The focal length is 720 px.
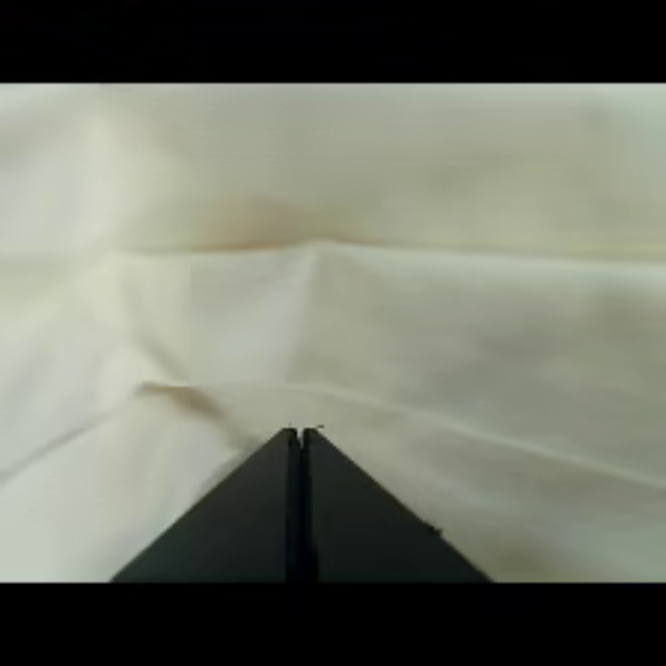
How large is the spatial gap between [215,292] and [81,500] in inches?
3.37

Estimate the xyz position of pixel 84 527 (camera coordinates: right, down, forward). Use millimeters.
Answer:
(-77, 63, 244)

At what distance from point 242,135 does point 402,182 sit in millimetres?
68

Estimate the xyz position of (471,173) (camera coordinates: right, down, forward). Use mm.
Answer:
(60, -64, 268)

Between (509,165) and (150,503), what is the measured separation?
184 mm

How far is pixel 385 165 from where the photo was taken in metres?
0.27

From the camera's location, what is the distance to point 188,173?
22.6 centimetres

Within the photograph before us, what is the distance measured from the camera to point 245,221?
0.843ft

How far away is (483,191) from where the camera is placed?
0.881 ft

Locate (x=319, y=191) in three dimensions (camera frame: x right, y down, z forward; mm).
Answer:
(4, -58, 271)

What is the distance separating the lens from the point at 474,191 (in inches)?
10.59

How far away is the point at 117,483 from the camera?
0.25 m

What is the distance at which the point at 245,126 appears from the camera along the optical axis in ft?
0.78

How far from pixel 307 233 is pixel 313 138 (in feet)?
0.12

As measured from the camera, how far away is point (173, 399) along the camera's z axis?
0.856 feet

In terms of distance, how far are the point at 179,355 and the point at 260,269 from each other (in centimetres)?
4.6

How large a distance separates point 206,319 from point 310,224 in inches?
2.19

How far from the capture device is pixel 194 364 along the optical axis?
0.858 ft
